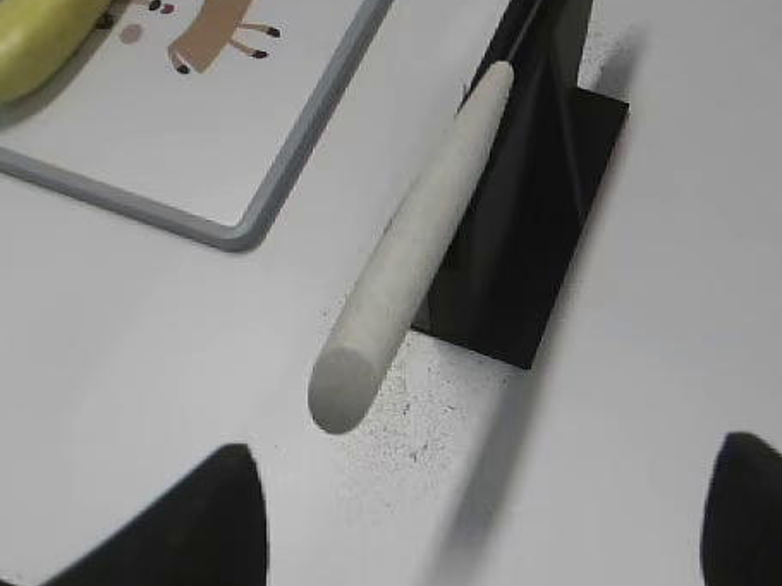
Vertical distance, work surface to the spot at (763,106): 0 millimetres
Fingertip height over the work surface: 238 millimetres
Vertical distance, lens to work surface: 359 millimetres
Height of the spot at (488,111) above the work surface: 138 millimetres
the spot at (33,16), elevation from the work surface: 36 millimetres
